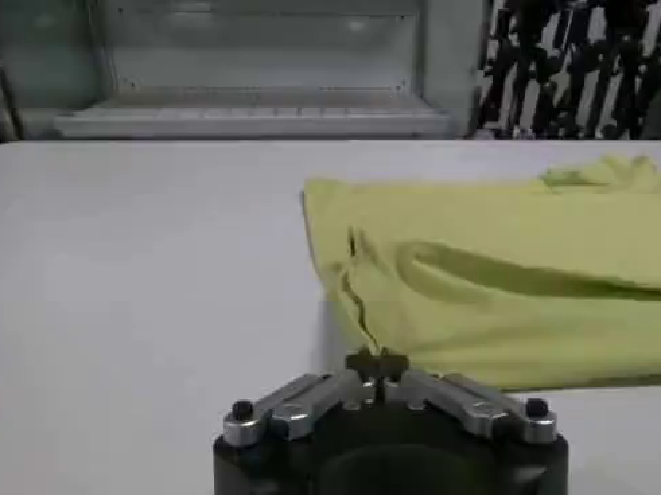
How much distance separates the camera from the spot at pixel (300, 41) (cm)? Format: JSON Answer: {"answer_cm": 130.9}
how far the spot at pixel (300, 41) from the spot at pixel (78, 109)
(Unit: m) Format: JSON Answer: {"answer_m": 0.626}
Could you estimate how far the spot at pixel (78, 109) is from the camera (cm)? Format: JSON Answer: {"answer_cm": 112.4}
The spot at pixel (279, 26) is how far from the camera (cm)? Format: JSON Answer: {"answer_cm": 128.8}
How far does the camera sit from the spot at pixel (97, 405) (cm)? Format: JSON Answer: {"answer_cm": 20.1}
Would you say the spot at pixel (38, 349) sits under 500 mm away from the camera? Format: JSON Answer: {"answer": true}
